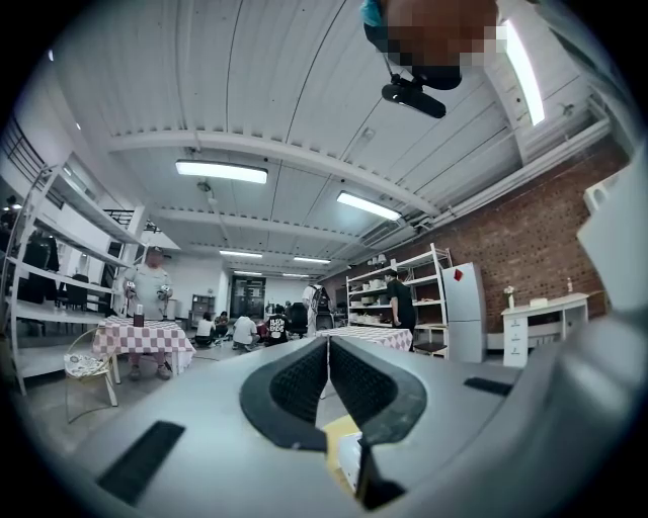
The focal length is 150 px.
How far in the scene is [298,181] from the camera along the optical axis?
2.217 meters

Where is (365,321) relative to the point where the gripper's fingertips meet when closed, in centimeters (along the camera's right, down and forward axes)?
(105.3, 159.6, 385.8)

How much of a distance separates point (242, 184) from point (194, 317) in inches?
201.81

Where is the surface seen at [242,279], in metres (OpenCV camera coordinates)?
(-2.945, 0.646, 4.948)

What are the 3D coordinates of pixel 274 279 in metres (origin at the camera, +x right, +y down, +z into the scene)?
(-1.834, 0.656, 5.257)

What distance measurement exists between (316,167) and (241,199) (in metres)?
1.649

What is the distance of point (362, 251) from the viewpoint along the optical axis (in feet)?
16.149

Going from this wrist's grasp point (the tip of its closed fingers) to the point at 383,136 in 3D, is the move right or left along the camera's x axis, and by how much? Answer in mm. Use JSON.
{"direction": "right", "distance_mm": 673}

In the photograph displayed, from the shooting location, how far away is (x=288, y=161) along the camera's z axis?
1.842 m

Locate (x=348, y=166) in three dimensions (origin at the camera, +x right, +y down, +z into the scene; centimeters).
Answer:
(30.7, -130.5, 188.1)

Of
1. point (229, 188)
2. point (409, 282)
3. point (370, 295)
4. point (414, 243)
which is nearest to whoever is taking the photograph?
point (229, 188)

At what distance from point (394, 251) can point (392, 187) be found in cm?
213.2

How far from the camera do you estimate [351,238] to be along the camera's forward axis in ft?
13.212

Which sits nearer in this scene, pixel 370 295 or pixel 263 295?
pixel 370 295

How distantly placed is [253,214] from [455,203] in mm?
4316

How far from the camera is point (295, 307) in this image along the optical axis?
4.351 m

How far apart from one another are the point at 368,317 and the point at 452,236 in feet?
9.240

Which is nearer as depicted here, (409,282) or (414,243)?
(409,282)

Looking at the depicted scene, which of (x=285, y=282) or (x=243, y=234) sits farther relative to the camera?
(x=285, y=282)

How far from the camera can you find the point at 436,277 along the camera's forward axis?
2253 millimetres

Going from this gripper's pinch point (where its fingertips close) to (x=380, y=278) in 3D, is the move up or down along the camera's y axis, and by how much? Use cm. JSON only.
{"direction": "down", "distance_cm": 43.9}

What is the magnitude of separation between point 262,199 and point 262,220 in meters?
0.707

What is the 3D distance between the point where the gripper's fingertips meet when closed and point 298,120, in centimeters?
201.3

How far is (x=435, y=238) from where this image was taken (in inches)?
114.05

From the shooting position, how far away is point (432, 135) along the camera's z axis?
4.344ft

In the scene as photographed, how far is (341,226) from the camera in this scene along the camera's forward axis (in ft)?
11.780

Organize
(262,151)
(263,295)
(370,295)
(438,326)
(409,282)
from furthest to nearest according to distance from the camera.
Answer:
1. (263,295)
2. (370,295)
3. (409,282)
4. (438,326)
5. (262,151)
